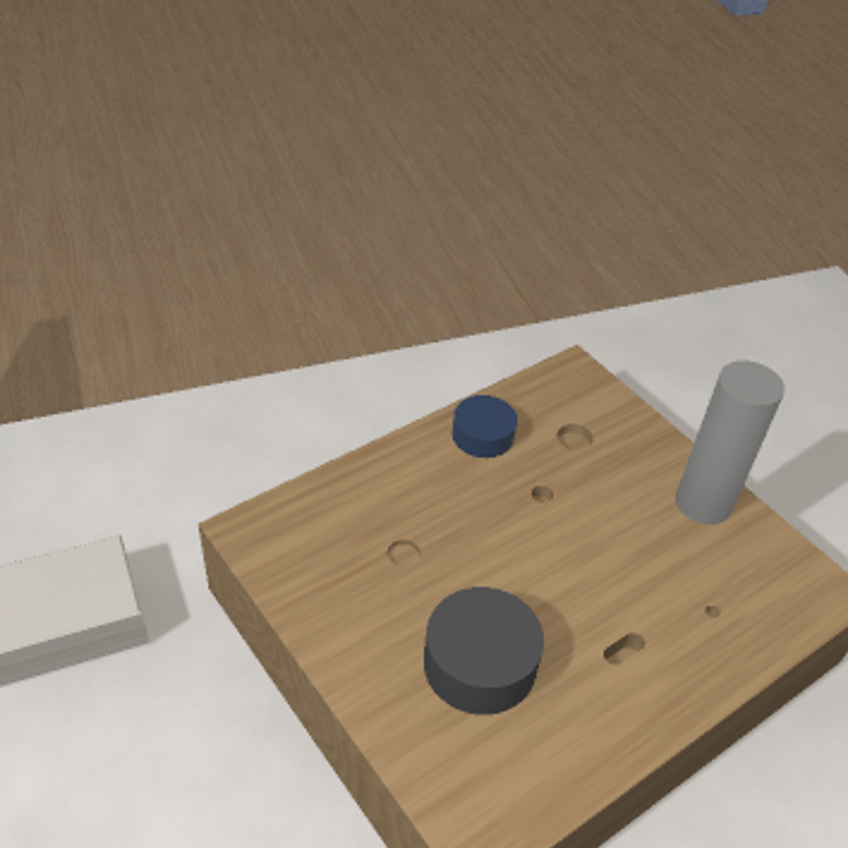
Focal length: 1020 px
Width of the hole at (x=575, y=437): 1.6 cm
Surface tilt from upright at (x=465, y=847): 90 degrees
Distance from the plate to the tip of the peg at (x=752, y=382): 7.0 cm
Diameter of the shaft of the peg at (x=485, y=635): 4.2 cm
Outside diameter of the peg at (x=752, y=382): 2.4 cm
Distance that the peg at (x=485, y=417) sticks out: 1.1 cm
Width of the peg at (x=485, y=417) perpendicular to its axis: 2.8 cm
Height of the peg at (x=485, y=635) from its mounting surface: 1.9 cm
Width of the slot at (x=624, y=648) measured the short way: 0.8 cm
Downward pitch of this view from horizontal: 45 degrees
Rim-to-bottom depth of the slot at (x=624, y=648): 1.0 cm
